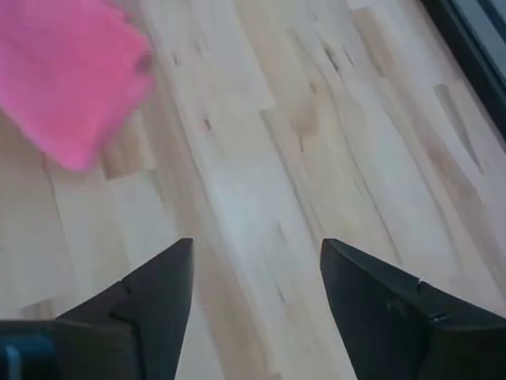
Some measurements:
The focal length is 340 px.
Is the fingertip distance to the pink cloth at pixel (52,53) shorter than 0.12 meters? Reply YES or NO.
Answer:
NO
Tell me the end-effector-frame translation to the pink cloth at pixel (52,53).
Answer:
left 0.148 meters, up 0.064 meters, forward 0.192 meters
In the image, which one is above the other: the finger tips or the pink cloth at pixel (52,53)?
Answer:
the pink cloth at pixel (52,53)
